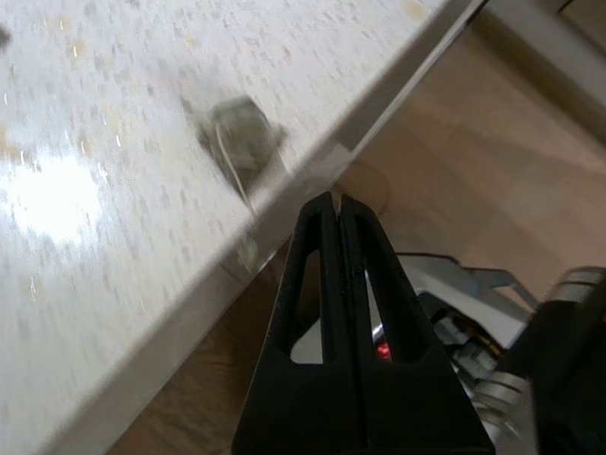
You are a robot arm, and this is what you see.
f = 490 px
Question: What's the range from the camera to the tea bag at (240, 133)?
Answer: 22.7 centimeters

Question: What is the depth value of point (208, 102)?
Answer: 23.7 centimeters

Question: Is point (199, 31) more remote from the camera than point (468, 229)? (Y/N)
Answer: N

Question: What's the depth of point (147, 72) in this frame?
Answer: 23.3 centimeters

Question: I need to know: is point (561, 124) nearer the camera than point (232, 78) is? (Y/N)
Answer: N

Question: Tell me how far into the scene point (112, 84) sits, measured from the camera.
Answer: 22.8 centimeters

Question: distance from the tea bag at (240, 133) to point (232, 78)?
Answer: 3.5 centimeters

